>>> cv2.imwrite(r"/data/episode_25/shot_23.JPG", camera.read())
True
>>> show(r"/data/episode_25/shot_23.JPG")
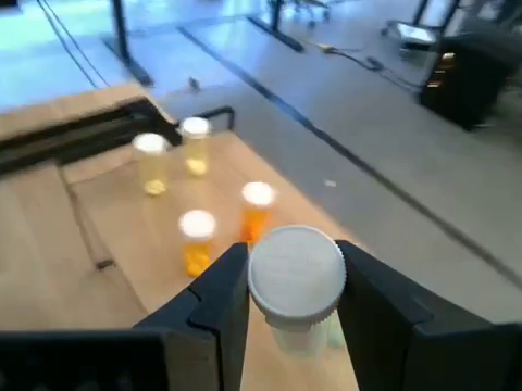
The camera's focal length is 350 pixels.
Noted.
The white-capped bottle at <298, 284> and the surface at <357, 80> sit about 2.90 meters from each other.
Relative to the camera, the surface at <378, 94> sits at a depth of 2.63 meters.
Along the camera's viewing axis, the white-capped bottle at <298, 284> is 0.09 meters out.
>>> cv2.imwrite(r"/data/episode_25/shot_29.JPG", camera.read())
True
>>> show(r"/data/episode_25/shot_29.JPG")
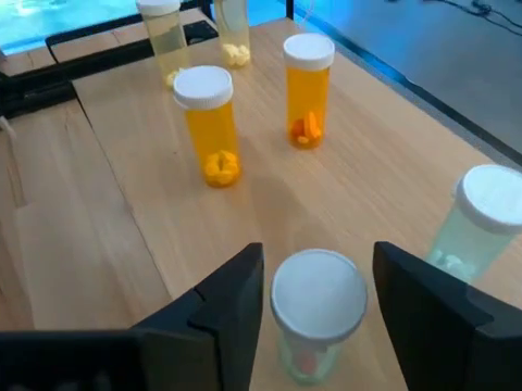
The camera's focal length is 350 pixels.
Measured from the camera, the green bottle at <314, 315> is 0.09 meters away.
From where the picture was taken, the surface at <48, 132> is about 0.47 meters away.
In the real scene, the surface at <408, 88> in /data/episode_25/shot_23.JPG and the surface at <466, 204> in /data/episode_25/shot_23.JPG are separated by 1.24 meters, point to point.
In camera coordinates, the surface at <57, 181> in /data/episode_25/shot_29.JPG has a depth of 0.42 meters.
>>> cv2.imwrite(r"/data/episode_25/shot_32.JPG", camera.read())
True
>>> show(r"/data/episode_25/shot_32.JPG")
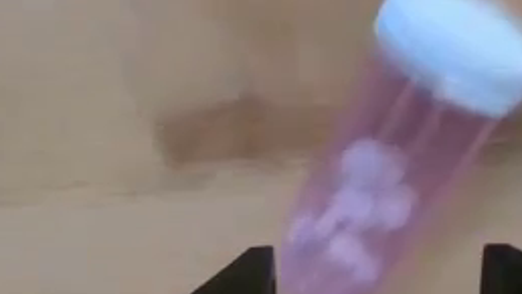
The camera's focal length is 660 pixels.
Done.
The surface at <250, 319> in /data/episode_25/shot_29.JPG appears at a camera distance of 0.08 meters.
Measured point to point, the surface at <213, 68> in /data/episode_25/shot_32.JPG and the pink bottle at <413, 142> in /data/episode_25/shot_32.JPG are 0.04 meters apart.
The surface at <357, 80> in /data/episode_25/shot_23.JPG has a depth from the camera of 2.74 meters.
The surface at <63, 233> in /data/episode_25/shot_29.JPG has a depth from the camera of 0.37 meters.
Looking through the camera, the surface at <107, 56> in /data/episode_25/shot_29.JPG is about 0.56 meters away.
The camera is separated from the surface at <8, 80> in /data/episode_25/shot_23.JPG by 2.13 meters.
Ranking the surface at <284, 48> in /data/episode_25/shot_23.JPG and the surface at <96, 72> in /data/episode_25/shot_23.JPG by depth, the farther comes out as the surface at <284, 48> in /data/episode_25/shot_23.JPG.
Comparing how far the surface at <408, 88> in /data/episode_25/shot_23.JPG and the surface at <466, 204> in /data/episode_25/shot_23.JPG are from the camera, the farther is the surface at <408, 88> in /data/episode_25/shot_23.JPG.
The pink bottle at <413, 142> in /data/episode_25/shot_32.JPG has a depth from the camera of 0.12 meters.
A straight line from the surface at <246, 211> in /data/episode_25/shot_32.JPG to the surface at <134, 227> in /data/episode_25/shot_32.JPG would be 0.03 meters long.
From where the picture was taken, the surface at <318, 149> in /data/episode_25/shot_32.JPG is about 0.13 meters away.
